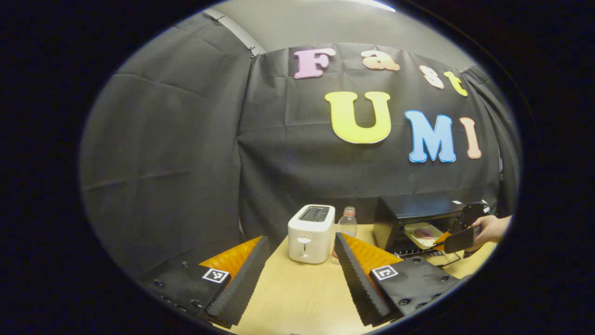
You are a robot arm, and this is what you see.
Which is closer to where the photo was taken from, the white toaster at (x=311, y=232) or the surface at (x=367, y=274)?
The surface at (x=367, y=274).
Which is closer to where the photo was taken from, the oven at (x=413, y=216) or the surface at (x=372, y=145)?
The oven at (x=413, y=216).
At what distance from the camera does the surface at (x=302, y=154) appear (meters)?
0.752m.
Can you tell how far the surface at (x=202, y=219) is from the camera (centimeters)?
55.5cm.
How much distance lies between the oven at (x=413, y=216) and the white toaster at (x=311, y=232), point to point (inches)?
12.6in.
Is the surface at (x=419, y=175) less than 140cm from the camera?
Yep.
